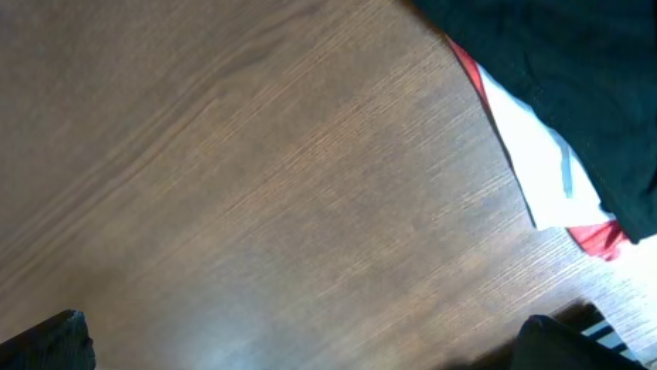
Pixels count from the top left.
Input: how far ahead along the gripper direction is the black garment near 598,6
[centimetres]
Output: 23.5 cm.
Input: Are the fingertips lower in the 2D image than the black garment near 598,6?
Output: Yes.
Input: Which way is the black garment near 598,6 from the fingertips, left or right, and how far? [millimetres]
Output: Right by 186 mm.
